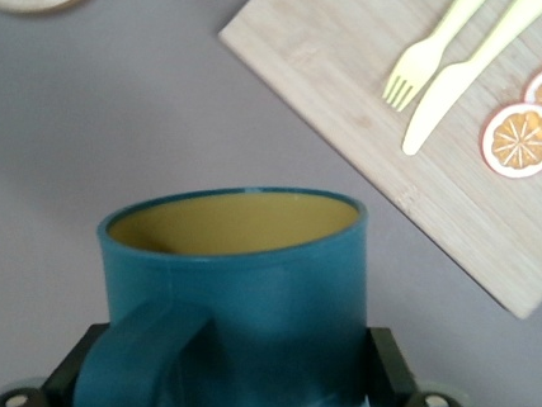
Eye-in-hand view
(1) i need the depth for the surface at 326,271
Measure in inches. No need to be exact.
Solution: 5 in
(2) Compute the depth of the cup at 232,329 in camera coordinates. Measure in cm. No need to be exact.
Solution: 11 cm
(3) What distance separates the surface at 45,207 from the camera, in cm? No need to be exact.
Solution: 37 cm
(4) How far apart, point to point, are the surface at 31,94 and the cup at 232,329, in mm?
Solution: 313 mm
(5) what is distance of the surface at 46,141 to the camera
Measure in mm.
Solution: 362 mm
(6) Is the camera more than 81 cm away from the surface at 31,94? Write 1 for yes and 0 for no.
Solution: 0
